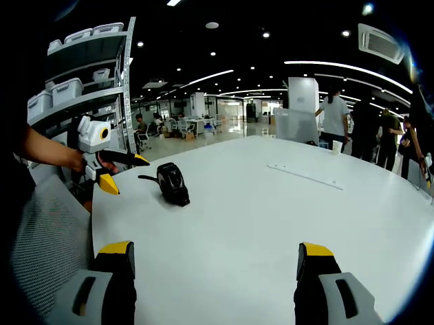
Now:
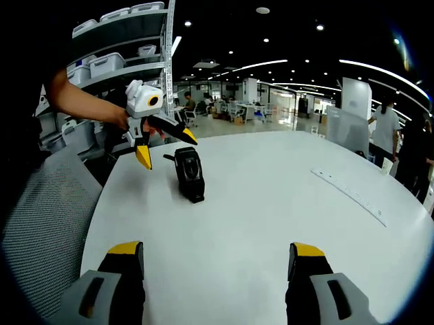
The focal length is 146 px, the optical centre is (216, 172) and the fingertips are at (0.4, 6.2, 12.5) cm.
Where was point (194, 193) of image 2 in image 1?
[182, 198]
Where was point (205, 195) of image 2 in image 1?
[190, 199]
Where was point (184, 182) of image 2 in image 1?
[171, 191]
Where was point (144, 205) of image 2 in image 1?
[139, 217]
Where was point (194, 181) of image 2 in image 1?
[179, 188]
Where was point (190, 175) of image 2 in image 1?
[176, 184]
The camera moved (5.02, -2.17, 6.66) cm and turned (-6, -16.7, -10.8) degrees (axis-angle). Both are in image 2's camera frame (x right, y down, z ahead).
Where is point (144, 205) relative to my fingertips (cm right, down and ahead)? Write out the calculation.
Same point in image 1: (139, 217)
Lens distortion: too large to triangulate
Depth ≈ 25.8 cm
Right of the camera ≈ -14.2 cm
Down from the camera ≈ 6.6 cm
From the fingertips = (right, down, depth) - fingertips = (-14.2, 6.6, 25.8) - (0.4, 6.2, 12.5) = (-14.6, 0.4, 13.3) cm
If I closed now, would that point be between the fingertips? no
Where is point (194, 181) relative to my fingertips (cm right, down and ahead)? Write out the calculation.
Same point in image 1: (179, 188)
Lens distortion: small
With the camera's turn undone = (179, 188) rotated by (6, 16.7, 10.8) degrees = (221, 169)
Shift in x = 221 - 194 = 27 px
Pixels from centre = 221 - 216 = 5 px
Depth = (focal length · move right - pixels from centre · move ahead) / shift = (146 · 5.02 - 5 · 6.66) / 27 = (732.92 - 33.3) / 27 = 699.62 / 27 = 25.9 cm
Right of the camera = (x - centre x) · depth / focal length = (194 - 216) · 25.9 / 146 = -3.9 cm
Down from the camera = (y - centre y) · depth / focal length = (181 - 172) · 25.9 / 146 = 1.6 cm
From the fingertips = (right, down, depth) - fingertips = (-3.9, 1.6, 25.9) - (0.4, 6.2, 12.5) = (-4.3, -4.6, 13.4) cm
If I closed now, would that point be between the fingertips? no
